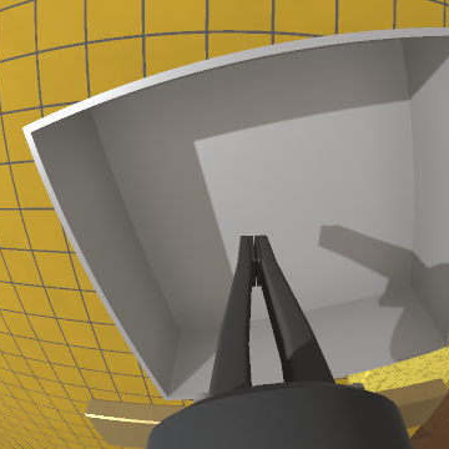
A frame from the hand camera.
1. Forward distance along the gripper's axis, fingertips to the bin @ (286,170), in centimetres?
5 centimetres ahead.
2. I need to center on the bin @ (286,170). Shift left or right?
Right, that's it.
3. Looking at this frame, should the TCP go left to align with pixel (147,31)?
yes
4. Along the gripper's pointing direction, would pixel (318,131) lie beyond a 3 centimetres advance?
yes
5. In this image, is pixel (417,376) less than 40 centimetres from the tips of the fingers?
yes
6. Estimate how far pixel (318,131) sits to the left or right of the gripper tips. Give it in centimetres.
From here, 4 centimetres to the right.
